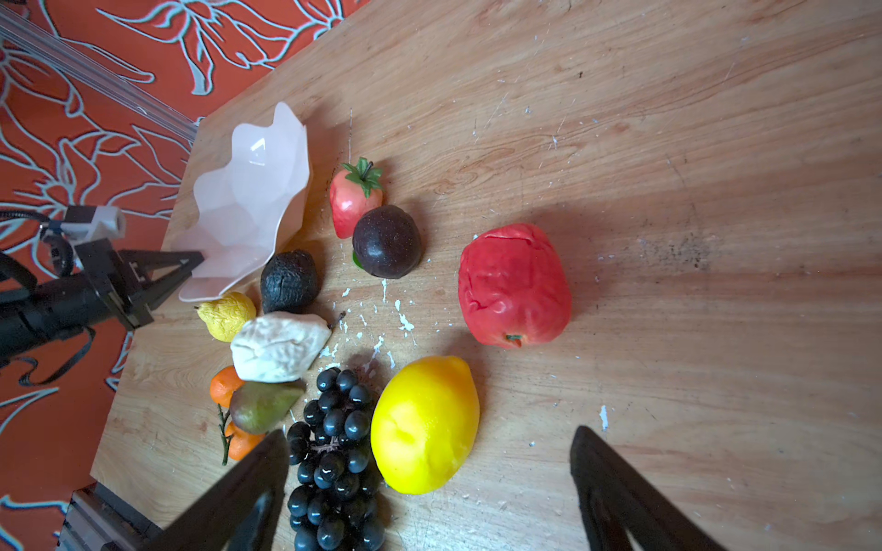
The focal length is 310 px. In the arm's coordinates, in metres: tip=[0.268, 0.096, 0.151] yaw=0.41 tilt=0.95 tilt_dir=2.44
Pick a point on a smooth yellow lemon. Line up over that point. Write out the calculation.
Smooth yellow lemon: at (224, 314)
Spot straight below the gripper: (542, 417)
Gap right in the image: about -0.354 m
Gap up in the image: about 0.094 m
Image right, in the arm's axes = (cos(yaw), sin(yaw)) = (cos(0.41), sin(0.41)) = (0.917, 0.399)
Image up, in the arm's axes = (-sin(yaw), cos(yaw)) = (-0.399, 0.917)
Move = gap right * image right + gap up * image up = -0.354 * (0.917, 0.399) + 0.094 * (-0.399, 0.917) = (-0.362, -0.055) m
Target = tip + move = (0.268, 0.096) + (-0.362, -0.055) = (-0.094, 0.041) m
Distance to move = sqrt((-0.362)^2 + (-0.055)^2) = 0.366 m
Lined up already (within 0.02 m)? 0.366 >= 0.02, so no
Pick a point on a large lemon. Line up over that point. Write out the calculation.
Large lemon: at (427, 414)
Spot straight below the gripper: (542, 417)
Gap right in the image: about -0.056 m
Gap up in the image: about 0.002 m
Image right, in the arm's axes = (cos(yaw), sin(yaw)) = (cos(0.41), sin(0.41)) = (0.917, 0.399)
Image up, in the arm's axes = (-sin(yaw), cos(yaw)) = (-0.399, 0.917)
Move = gap right * image right + gap up * image up = -0.056 * (0.917, 0.399) + 0.002 * (-0.399, 0.917) = (-0.052, -0.021) m
Target = tip + move = (0.268, 0.096) + (-0.052, -0.021) = (0.216, 0.075) m
Distance to move = sqrt((-0.052)^2 + (-0.021)^2) = 0.056 m
Lined up already (within 0.02 m)? 0.056 >= 0.02, so no
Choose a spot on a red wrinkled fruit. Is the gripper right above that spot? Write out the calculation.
Red wrinkled fruit: at (516, 299)
Spot straight below the gripper: (542, 417)
Gap right in the image: about 0.008 m, ignoring height (the point only appears left of the landing spot because of the viewpoint)
Gap up in the image: about 0.059 m
Image right, in the arm's axes = (cos(yaw), sin(yaw)) = (cos(0.41), sin(0.41)) = (0.917, 0.399)
Image up, in the arm's axes = (-sin(yaw), cos(yaw)) = (-0.399, 0.917)
Move = gap right * image right + gap up * image up = 0.008 * (0.917, 0.399) + 0.059 * (-0.399, 0.917) = (-0.016, 0.057) m
Target = tip + move = (0.268, 0.096) + (-0.016, 0.057) = (0.252, 0.153) m
Distance to move = sqrt((-0.016)^2 + 0.057^2) = 0.059 m
Lined up (within 0.02 m)? 0.059 >= 0.02, so no
